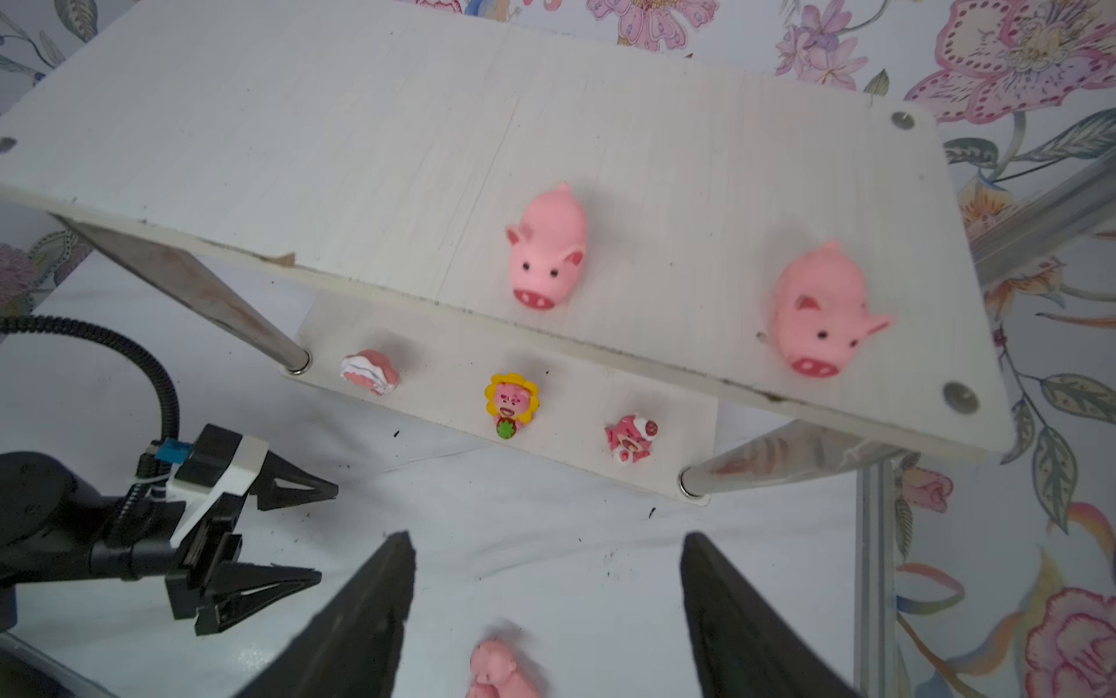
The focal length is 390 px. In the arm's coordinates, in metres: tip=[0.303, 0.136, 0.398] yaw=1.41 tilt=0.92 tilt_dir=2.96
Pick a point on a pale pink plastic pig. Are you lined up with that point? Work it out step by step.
Pale pink plastic pig: pixel (823, 323)
Where the gripper would land if lowered straight down: (529, 538)
Offset right in the image ≈ 0.103 m
Offset up in the image ≈ 0.066 m
Image right, in the arm's axes = (cos(yaw), sin(yaw)) = (cos(1.41), sin(1.41)) = (0.160, 0.987)
Image up, in the arm's axes = (-sin(yaw), cos(yaw)) = (-0.987, 0.160)
Move = offset right × image right + offset up × image up = 0.103 × (0.160, 0.987) + 0.066 × (-0.987, 0.160) = (-0.049, 0.112) m
Goal = tip + move = (0.303, 0.136) + (-0.049, 0.112) = (0.254, 0.248) m
Length of the move = √((-0.049)² + 0.112²) = 0.122 m
Lined up (within 0.02 m)? 0.122 ≥ 0.02, so no
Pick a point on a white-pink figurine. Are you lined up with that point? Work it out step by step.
White-pink figurine: pixel (633, 432)
Where the gripper would land if lowered straight down: (529, 538)
Offset right in the image ≈ 0.099 m
Offset up in the image ≈ 0.086 m
Image right, in the arm's axes = (cos(yaw), sin(yaw)) = (cos(1.41), sin(1.41)) = (0.160, 0.987)
Image up, in the arm's axes = (-sin(yaw), cos(yaw)) = (-0.987, 0.160)
Move = offset right × image right + offset up × image up = 0.099 × (0.160, 0.987) + 0.086 × (-0.987, 0.160) = (-0.069, 0.111) m
Goal = tip + move = (0.303, 0.136) + (-0.069, 0.111) = (0.234, 0.247) m
Length of the move = √((-0.069)² + 0.111²) = 0.131 m
Lined up (within 0.02 m)? 0.131 ≥ 0.02, so no
